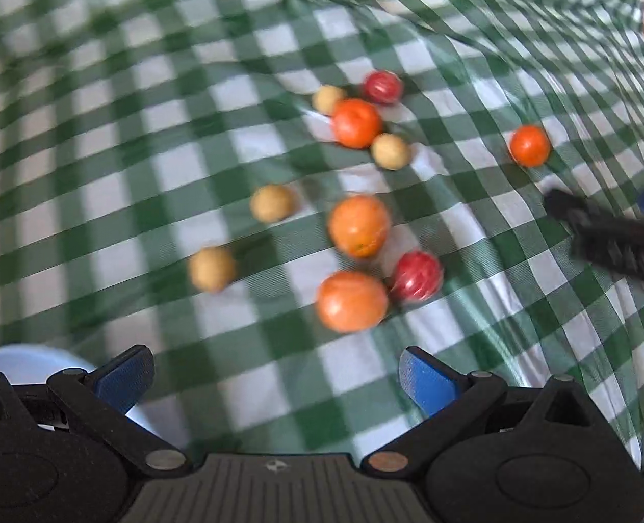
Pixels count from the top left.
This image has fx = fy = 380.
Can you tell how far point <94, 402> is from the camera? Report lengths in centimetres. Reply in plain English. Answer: Along the camera's viewing axis, point <94, 402> is 7.1 cm out.
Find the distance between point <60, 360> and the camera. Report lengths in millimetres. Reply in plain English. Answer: The camera sees point <60, 360> at a depth of 171 mm.
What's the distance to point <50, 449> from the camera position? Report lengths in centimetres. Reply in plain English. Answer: Point <50, 449> has a depth from the camera of 5.0 cm.
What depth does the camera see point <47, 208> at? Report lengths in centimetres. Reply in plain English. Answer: In camera coordinates, point <47, 208> has a depth of 22.8 cm.
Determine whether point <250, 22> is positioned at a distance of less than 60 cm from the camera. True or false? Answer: true
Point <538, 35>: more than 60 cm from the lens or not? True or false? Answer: false
